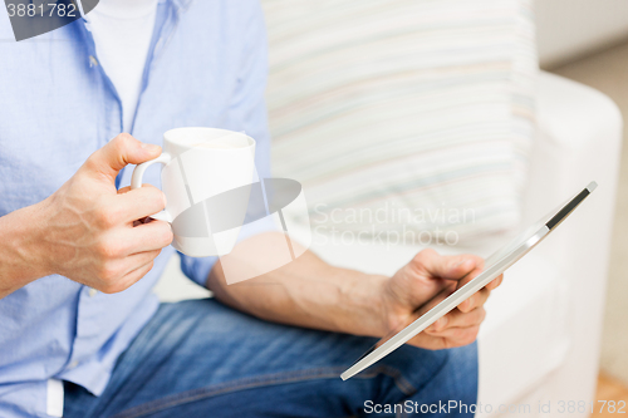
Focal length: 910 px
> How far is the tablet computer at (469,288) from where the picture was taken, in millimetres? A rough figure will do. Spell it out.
Six hundred eighty-six millimetres
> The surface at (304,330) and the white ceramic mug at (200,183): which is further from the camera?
The surface at (304,330)
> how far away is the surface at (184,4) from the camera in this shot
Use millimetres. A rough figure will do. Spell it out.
Seven hundred ninety-three millimetres
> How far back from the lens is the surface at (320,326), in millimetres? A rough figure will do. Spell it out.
Nine hundred two millimetres
